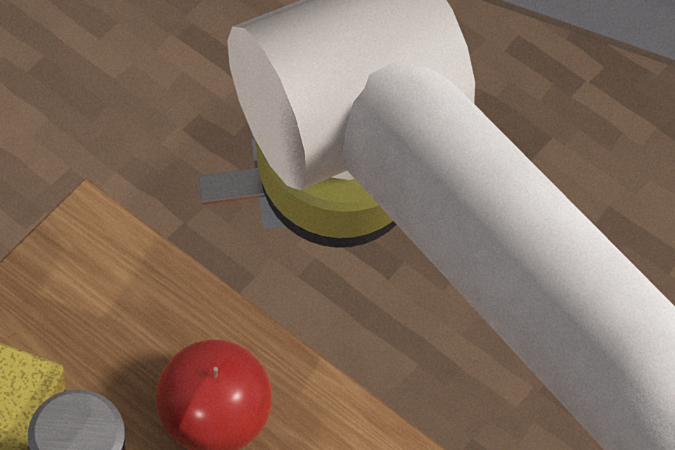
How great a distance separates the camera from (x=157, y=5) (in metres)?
2.337

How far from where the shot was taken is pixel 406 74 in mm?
664

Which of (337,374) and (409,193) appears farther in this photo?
(337,374)

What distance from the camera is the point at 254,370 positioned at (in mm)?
1195

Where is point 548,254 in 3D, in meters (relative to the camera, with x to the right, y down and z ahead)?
(0.066, 0.009, 0.621)

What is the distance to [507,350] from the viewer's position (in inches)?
85.02

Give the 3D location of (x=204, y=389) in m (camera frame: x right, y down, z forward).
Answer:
(-0.079, 0.098, 1.178)

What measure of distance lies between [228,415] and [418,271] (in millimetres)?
1032

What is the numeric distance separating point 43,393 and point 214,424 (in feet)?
0.354

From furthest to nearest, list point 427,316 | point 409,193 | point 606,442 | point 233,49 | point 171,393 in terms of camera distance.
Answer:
point 427,316 → point 171,393 → point 233,49 → point 409,193 → point 606,442

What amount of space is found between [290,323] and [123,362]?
906 millimetres

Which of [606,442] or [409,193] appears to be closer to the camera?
[606,442]

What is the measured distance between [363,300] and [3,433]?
1.018 metres

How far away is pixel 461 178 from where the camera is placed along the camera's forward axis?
2.100ft

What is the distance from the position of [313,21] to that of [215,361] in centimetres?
54.4

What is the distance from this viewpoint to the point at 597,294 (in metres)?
0.613

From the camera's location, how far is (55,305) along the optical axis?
4.159 feet

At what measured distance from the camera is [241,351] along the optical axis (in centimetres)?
120.1

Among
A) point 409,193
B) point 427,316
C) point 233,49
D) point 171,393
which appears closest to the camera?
point 409,193

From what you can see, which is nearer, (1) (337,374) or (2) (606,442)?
(2) (606,442)

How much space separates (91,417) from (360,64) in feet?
1.562

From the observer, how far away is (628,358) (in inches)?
23.66

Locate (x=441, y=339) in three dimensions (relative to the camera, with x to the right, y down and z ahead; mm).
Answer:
(113, 126, 2159)
